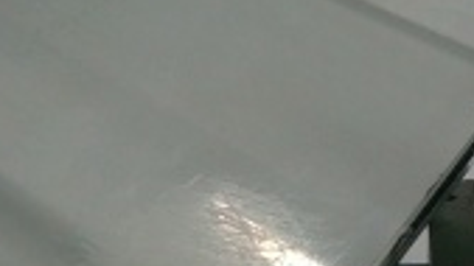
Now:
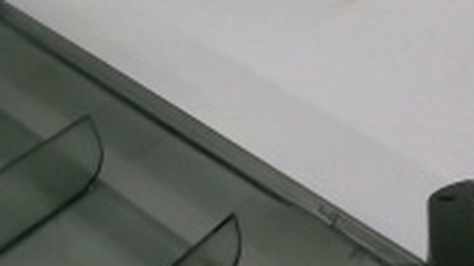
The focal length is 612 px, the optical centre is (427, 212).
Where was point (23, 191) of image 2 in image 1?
out of view
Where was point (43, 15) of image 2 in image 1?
out of view
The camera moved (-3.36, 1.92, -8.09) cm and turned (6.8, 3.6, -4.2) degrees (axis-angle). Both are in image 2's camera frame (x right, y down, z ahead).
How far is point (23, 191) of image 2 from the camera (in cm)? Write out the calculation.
In image 1: out of view, so can't triangulate
Estimated depth ≈ 18.8 cm
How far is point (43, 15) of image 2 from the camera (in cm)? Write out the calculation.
In image 1: out of view, so can't triangulate
Estimated depth ≈ 24.5 cm
